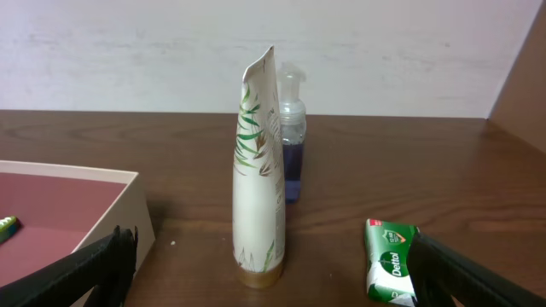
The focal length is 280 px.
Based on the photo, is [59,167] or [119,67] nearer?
[59,167]

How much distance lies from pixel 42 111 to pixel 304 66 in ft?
1.83

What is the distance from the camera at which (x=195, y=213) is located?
0.34 m

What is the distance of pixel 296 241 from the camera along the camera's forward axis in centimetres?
31.3

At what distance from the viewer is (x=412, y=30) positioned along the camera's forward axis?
53.6 cm

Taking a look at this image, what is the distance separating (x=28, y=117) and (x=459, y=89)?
907 millimetres

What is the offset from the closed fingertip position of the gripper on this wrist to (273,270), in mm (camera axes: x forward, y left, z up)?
(159, -3, -74)

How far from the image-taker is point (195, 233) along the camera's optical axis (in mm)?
318

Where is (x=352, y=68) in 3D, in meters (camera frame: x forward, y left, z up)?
(0.570, -0.170, 0.173)

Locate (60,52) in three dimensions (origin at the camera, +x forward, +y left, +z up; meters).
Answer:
(0.527, 0.403, 0.192)

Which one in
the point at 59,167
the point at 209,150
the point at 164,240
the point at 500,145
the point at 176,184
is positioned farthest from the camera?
the point at 500,145

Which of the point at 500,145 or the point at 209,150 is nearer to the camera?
the point at 209,150

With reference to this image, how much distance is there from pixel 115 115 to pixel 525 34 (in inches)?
33.52

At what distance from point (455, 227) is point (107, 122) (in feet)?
2.01

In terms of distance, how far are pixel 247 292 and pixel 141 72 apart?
0.48m

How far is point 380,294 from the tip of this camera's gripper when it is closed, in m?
0.20

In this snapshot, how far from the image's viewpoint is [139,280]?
0.26 m

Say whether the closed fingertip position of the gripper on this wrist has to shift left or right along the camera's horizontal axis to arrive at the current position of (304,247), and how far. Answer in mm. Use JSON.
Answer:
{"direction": "right", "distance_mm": 38}

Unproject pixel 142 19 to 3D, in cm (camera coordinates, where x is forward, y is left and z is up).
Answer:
(50.4, 23.4, 24.5)

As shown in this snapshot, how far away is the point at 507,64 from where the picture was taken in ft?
1.90

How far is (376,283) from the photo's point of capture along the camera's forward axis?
248 millimetres

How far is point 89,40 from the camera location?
1.699 feet

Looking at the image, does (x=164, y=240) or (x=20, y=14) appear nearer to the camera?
(x=164, y=240)

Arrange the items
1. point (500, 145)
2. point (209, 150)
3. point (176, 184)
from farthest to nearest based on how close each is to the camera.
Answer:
point (500, 145)
point (209, 150)
point (176, 184)

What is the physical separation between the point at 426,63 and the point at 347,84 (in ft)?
0.54

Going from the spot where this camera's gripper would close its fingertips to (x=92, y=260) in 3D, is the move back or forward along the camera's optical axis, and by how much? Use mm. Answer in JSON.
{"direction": "back", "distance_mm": 21}

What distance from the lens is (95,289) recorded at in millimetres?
83
